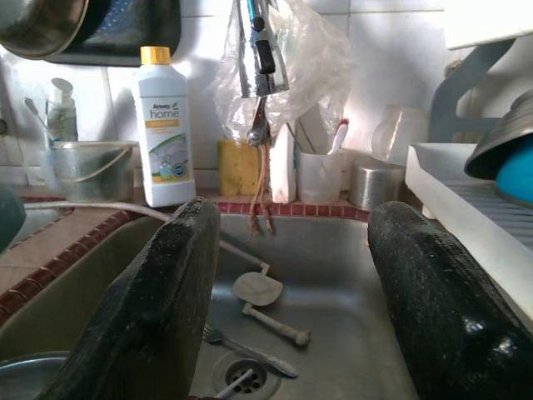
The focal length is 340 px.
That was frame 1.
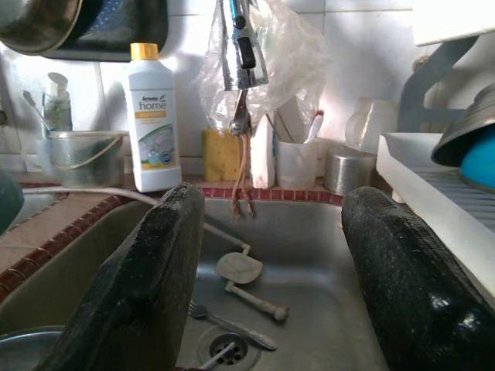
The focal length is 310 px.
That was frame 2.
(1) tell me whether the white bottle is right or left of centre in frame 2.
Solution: left
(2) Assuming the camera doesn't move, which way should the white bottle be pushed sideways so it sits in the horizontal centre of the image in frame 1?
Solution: right
